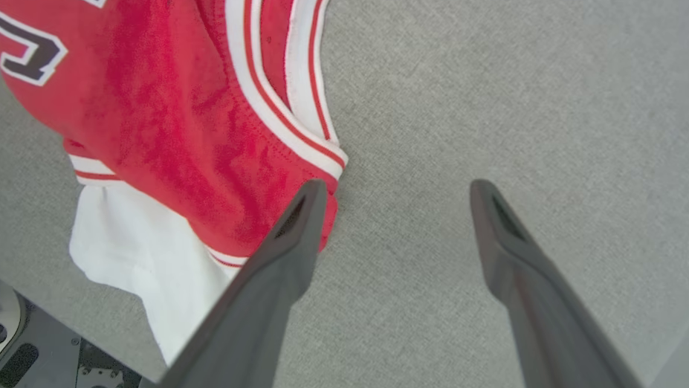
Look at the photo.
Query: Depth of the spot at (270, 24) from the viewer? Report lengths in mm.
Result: 201
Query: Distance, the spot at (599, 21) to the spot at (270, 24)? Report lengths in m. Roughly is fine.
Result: 0.23
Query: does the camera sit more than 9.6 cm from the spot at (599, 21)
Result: Yes.
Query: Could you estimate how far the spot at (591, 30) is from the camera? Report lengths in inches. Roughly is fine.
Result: 9
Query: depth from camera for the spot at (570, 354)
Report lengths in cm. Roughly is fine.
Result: 6
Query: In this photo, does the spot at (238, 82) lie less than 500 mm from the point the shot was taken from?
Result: Yes.
